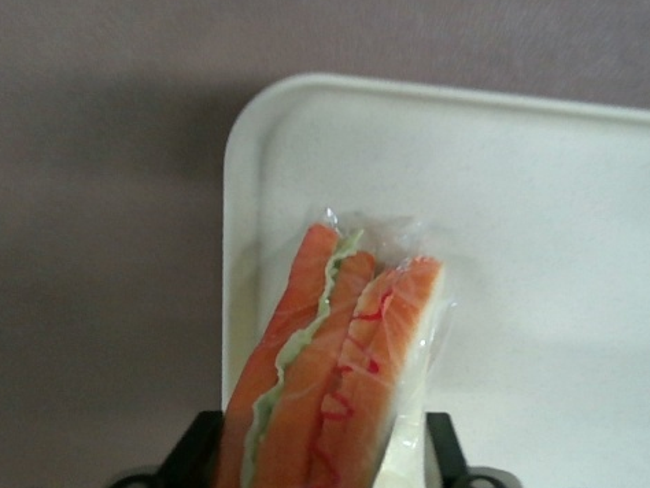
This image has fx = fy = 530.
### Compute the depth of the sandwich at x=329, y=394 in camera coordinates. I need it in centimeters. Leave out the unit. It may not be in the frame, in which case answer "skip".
14.1

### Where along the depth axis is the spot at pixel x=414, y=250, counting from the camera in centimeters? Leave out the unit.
20.2

